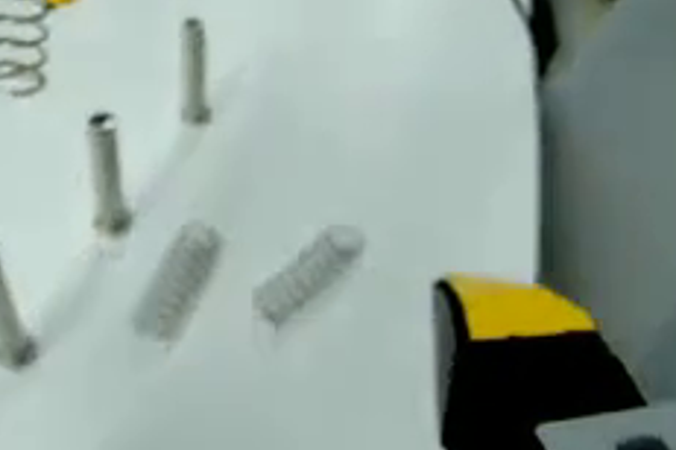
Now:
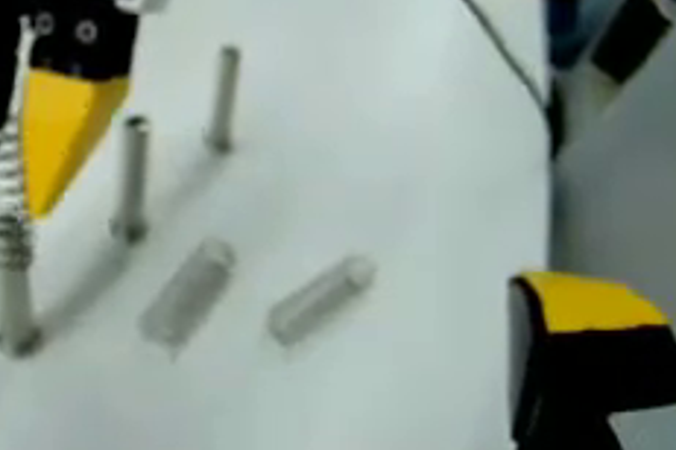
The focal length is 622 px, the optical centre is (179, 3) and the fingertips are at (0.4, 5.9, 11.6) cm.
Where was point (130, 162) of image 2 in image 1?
[104, 158]
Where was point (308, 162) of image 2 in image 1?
[291, 118]
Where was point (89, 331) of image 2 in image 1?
[81, 334]
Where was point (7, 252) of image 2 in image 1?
out of view
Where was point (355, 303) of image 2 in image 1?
[345, 272]
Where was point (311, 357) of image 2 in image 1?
[303, 337]
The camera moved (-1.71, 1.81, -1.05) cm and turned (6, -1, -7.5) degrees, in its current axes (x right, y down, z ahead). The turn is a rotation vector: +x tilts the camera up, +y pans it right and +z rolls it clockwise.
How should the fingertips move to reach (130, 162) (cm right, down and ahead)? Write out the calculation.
Same point in image 1: (104, 158)
Lens distortion: small
Corrected for the turn = (104, 158) rotated by (-6, 1, 7.5) degrees = (88, 218)
Disparity in y = 218 - 162 = 56 px
Pixels from centre = 218 - 3 = 215 px
Depth = (focal length * move down - pixels from centre * move ahead) / disparity = (622 * 1.81 - 215 * (-1.05)) / 56 = (1125.82 - (-225.75)) / 56 = 1351.57 / 56 = 24.1 cm
Right of the camera: about -2.0 cm
Down from the camera: about 6.3 cm
From the fingertips = (right, down, depth) - fingertips = (-2.0, 6.3, 24.1) - (0.4, 5.9, 11.6) = (-2.4, 0.4, 12.5) cm
If I closed now, would that point be between the fingertips? no
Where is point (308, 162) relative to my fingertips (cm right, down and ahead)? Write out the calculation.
Same point in image 1: (291, 118)
Lens distortion: small
Corrected for the turn = (291, 118) rotated by (-6, 1, 7.5) degrees = (285, 202)
Disparity in y = 202 - 162 = 40 px
Pixels from centre = 202 - 3 = 199 px
Depth = (focal length * move down - pixels from centre * move ahead) / disparity = (622 * 1.81 - 199 * (-1.05)) / 40 = (1125.82 - (-208.95)) / 40 = 1334.77 / 40 = 33.4 cm
Right of the camera: about 7.2 cm
Down from the camera: about 8.9 cm
From the fingertips = (right, down, depth) - fingertips = (7.2, 8.9, 33.4) - (0.4, 5.9, 11.6) = (6.8, 3.0, 21.8) cm
If I closed now, would that point be between the fingertips? no
